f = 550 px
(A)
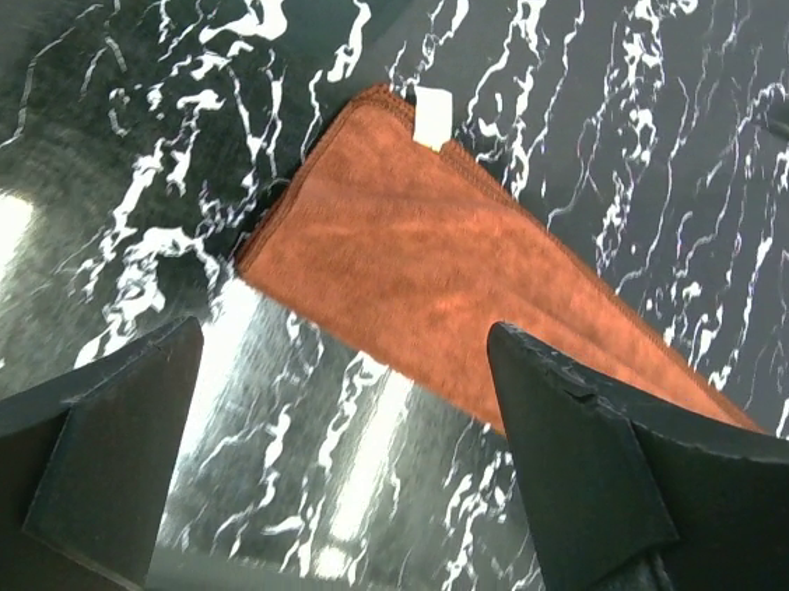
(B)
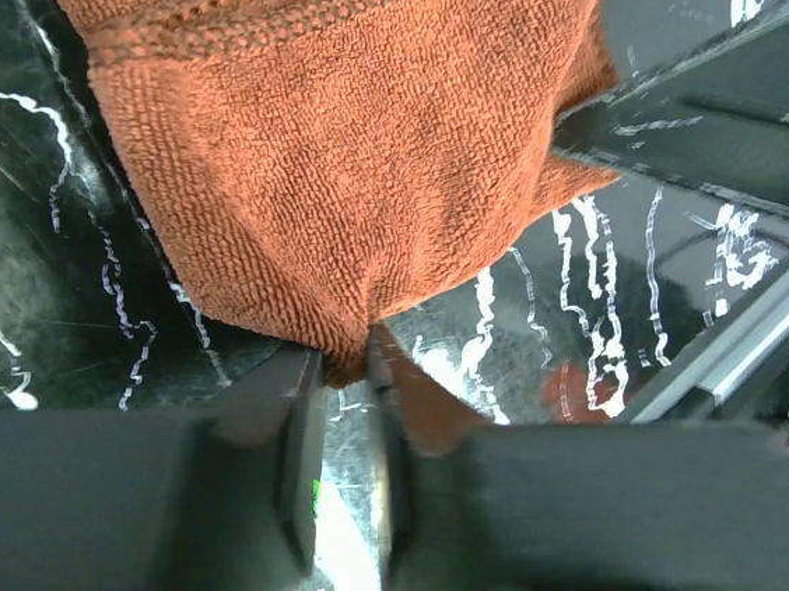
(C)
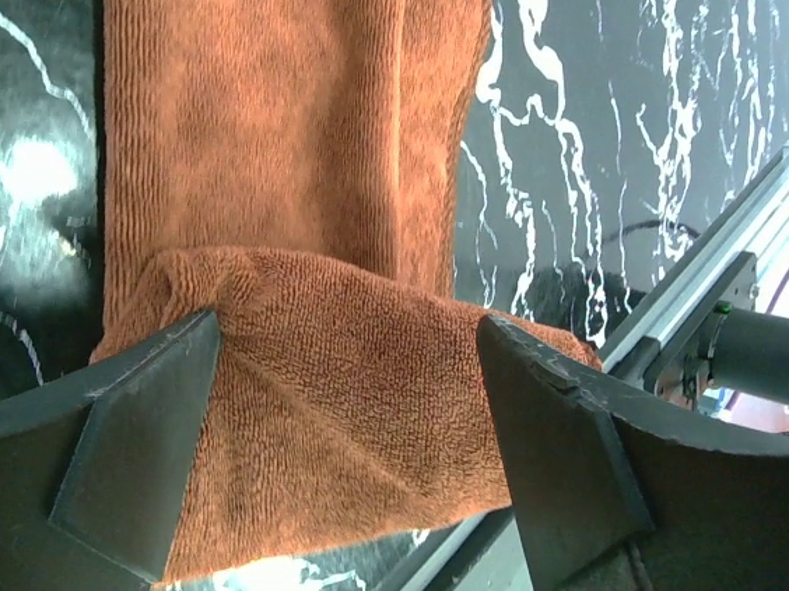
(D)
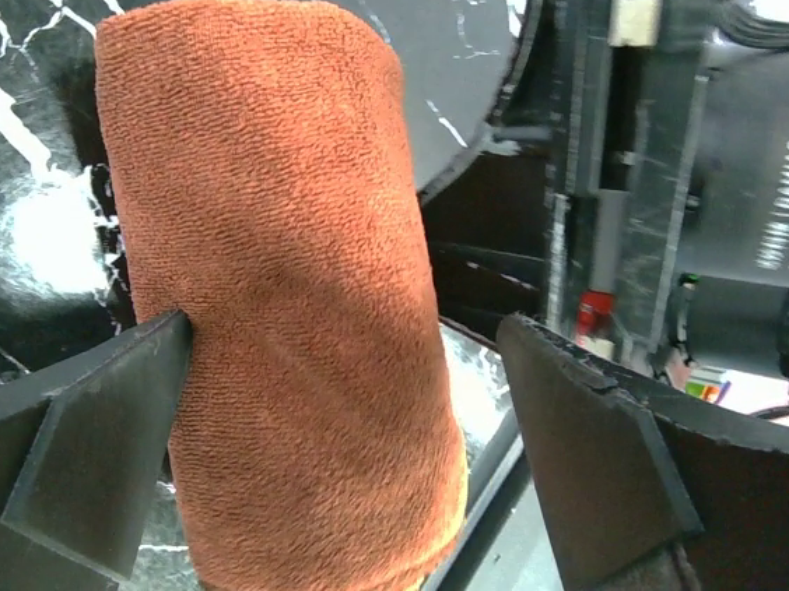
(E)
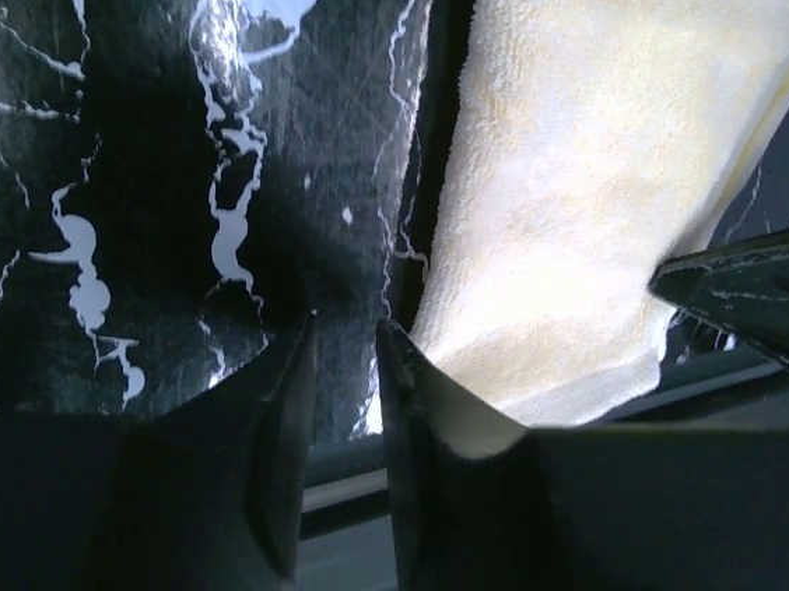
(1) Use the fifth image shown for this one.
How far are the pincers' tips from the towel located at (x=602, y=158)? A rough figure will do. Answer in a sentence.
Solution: That's about 9 cm.
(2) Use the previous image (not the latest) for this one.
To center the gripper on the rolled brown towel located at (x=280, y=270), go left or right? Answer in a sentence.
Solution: That's left.
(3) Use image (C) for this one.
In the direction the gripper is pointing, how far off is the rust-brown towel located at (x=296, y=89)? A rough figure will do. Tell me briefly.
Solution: 6 cm along the approach axis.
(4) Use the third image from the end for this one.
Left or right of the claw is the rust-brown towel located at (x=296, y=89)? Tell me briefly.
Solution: Should be left.
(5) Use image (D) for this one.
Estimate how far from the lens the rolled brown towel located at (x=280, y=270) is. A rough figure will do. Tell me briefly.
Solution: About 13 cm from the camera.
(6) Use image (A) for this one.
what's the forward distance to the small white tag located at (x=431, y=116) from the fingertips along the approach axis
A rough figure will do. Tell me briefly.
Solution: 20 cm forward.
